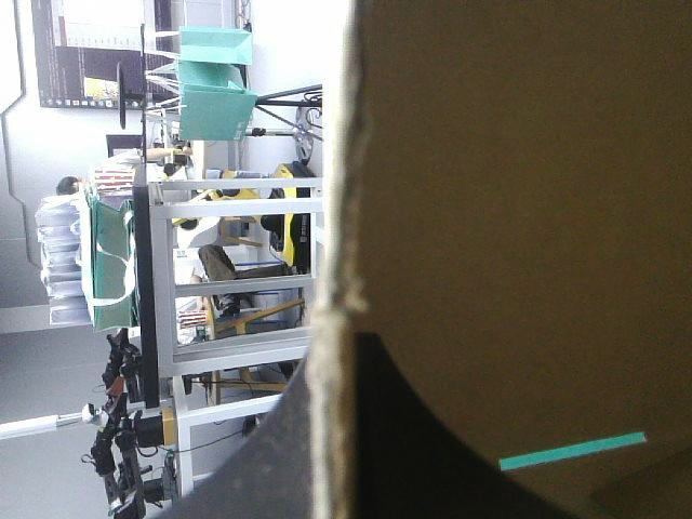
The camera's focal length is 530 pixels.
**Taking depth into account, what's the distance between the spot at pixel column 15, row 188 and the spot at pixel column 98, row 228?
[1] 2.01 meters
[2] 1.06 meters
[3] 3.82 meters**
[3]

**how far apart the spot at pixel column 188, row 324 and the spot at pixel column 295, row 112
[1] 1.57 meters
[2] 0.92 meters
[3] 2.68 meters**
[1]

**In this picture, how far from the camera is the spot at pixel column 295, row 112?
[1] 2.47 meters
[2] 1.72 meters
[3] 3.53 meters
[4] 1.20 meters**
[3]

